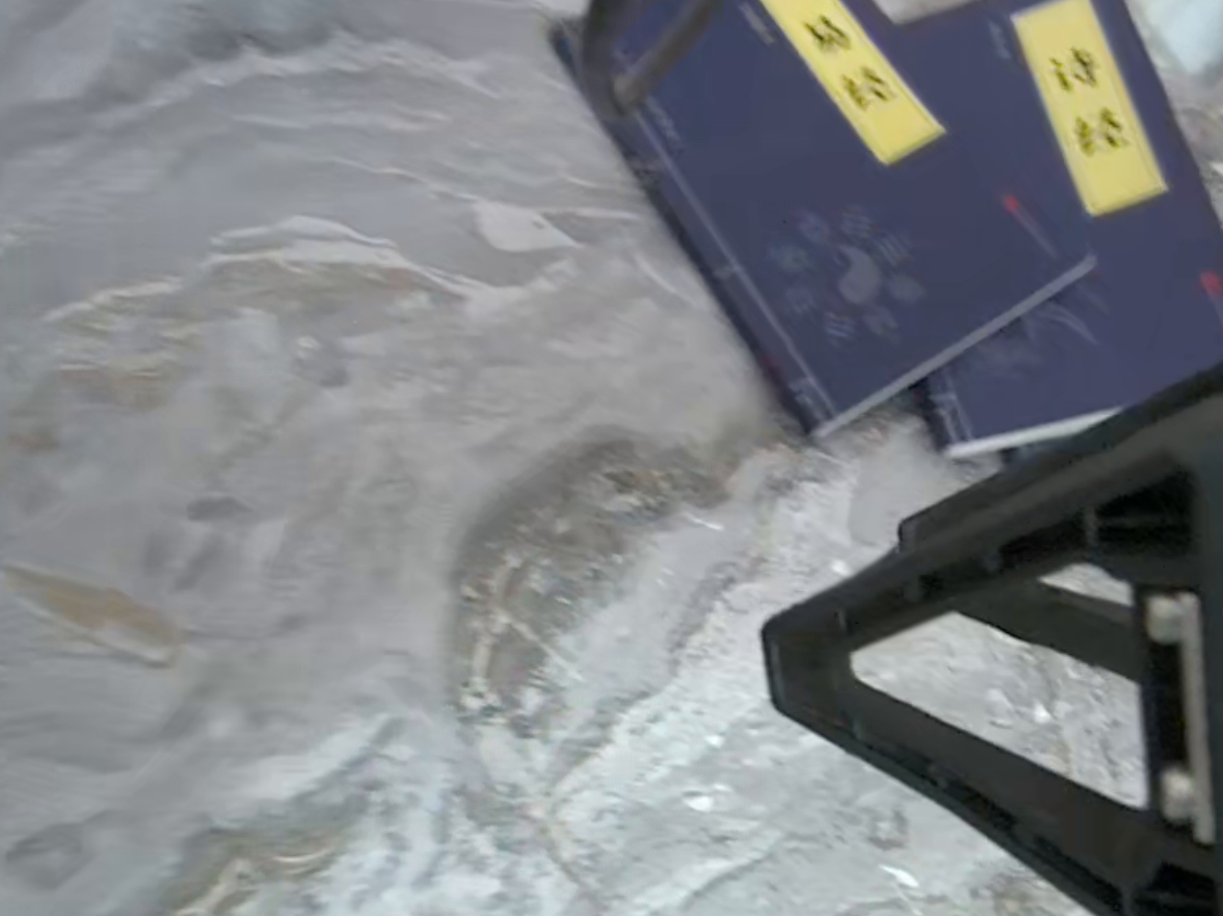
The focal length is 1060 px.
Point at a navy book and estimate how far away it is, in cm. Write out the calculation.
Location: (852, 230)
Endpoints: (729, 8), (958, 352)
Span in pixels = √((958 − 729)² + (352 − 8)²) = 413 px
True span ≈ 16.2 cm
Distance = focal length × true span ÷ span in pixels = 1060 × 16.2 ÷ 413 = 41.6 cm
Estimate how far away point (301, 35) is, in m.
0.378
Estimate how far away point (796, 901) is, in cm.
31.7
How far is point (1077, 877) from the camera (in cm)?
15.7
